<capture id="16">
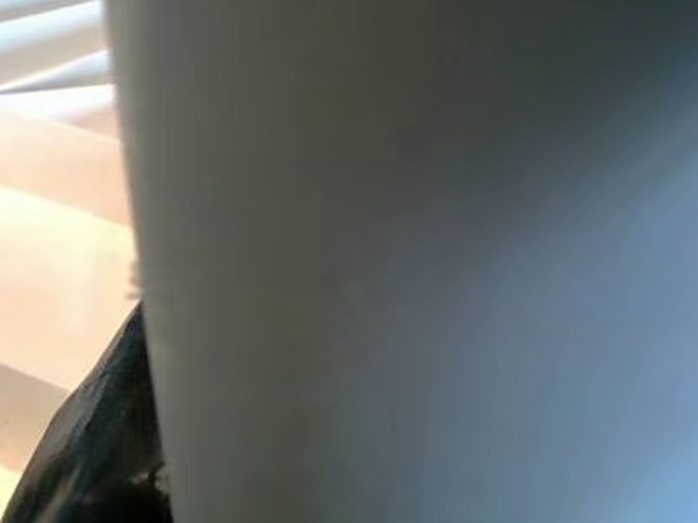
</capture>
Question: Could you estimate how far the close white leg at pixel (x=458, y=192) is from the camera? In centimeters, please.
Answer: It's roughly 5.3 centimeters from the lens.

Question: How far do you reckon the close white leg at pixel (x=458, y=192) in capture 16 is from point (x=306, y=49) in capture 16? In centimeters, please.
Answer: Best guess: 1.6 centimeters.

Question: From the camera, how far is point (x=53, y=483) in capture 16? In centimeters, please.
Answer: Estimated at 6.2 centimeters.

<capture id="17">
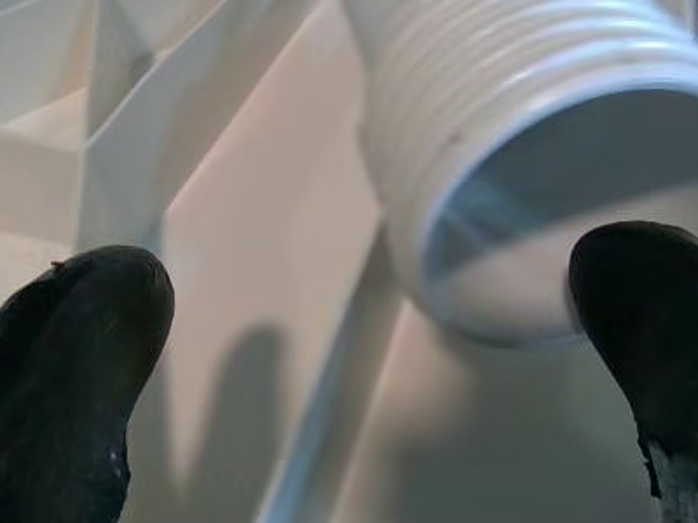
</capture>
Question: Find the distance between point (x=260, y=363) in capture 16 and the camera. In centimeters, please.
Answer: Estimated at 6.1 centimeters.

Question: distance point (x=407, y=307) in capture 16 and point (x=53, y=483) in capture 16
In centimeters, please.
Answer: Around 3.5 centimeters.

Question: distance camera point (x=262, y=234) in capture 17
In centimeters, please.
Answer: Maybe 16.0 centimeters.

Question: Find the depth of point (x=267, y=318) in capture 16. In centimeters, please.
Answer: The camera is 6.0 centimeters from point (x=267, y=318) in capture 16.

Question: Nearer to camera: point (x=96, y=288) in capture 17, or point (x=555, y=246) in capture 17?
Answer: Point (x=96, y=288) in capture 17, by the look of it.

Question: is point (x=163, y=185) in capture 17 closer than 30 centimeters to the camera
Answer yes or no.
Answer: Yes

